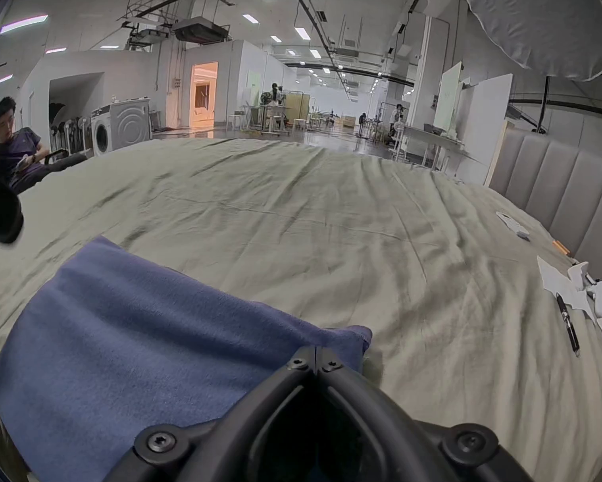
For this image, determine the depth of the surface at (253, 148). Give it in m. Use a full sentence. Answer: Relative to the camera, the surface at (253, 148) sits at a depth of 0.751 meters.
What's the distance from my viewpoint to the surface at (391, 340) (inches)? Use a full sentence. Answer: Seen from the camera, the surface at (391, 340) lies at a depth of 6.0 inches.
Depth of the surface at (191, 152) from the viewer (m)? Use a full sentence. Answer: The surface at (191, 152) is at a depth of 0.665 meters.
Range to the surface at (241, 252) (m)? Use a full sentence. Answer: Measured from the camera, the surface at (241, 252) is 0.229 meters away.
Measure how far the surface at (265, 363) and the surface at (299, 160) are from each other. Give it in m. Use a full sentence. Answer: Taking depth into account, the surface at (265, 363) and the surface at (299, 160) are 0.593 meters apart.
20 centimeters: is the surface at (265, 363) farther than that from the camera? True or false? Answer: false
